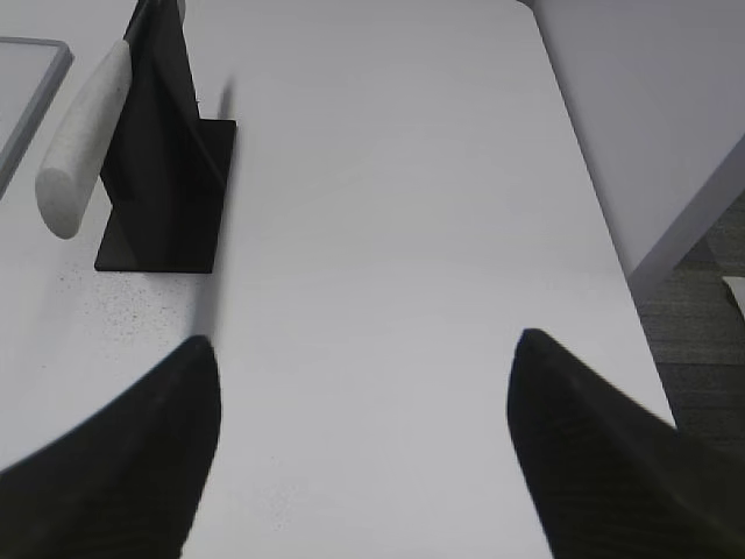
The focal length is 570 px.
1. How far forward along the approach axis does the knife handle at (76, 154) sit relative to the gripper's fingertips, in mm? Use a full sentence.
Projected onto the approach axis, the distance from the fingertips to the knife handle at (76, 154) comes to 153 millimetres.
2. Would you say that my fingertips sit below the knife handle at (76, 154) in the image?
Yes.
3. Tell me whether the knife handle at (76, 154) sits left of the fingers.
yes
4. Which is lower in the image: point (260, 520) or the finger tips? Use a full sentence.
In the image, point (260, 520) appears lower than the finger tips.
